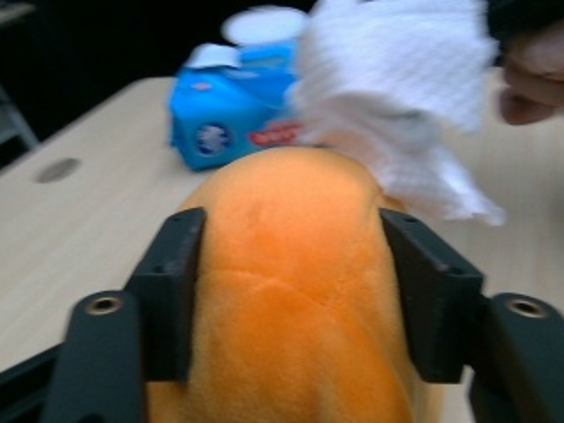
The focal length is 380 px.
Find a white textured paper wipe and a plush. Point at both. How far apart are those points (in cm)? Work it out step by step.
White textured paper wipe: pixel (393, 55), depth ≈ 11.0 cm
Plush: pixel (300, 356), depth ≈ 7.4 cm
Gap in the image plane ≈ 8.0 cm
Depth gap = 11.0 − 7.4 = 3.6 cm
Straight-line distance = √(gap in the image plane² + depth gap²) = √(8.0² + 3.6²) = 8.8 cm
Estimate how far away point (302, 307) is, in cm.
7.9
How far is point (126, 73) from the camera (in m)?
1.44
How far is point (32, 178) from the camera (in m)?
0.43
